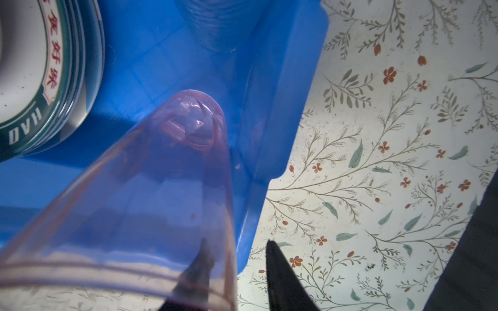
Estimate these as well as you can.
Within 50 mm, is the end effector aimed at the plastic bin at (165, 72)?
no
Say the depth of the plastic bin at (165, 72).
around 170 mm
